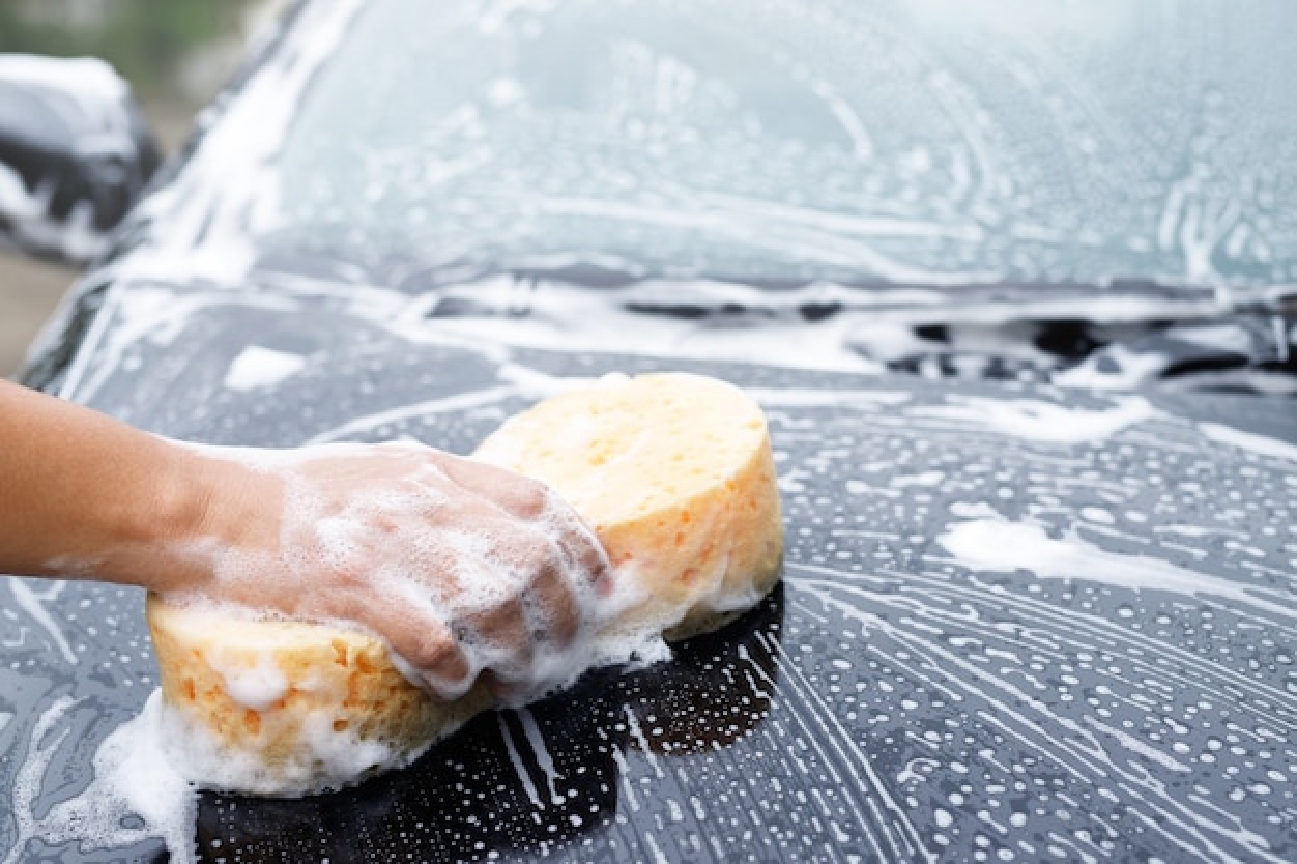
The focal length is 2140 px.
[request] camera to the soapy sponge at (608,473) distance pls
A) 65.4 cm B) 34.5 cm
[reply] A
